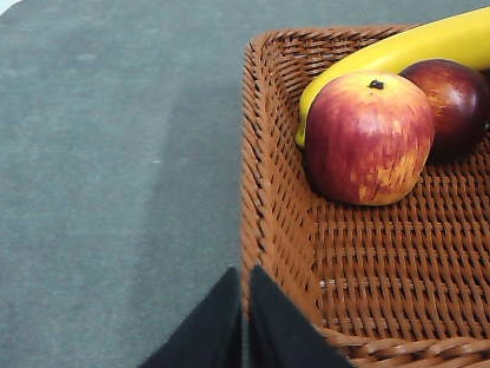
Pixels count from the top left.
Reading across the image the way English is read, which one comes earlier, the apple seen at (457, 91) or the fruit seen at (369, 144)?
Options: the fruit | the apple
-> the fruit
After rotating the image 180 degrees, does the fruit seen at (369, 144) appear to the left of the apple?
Options: yes | no
-> no
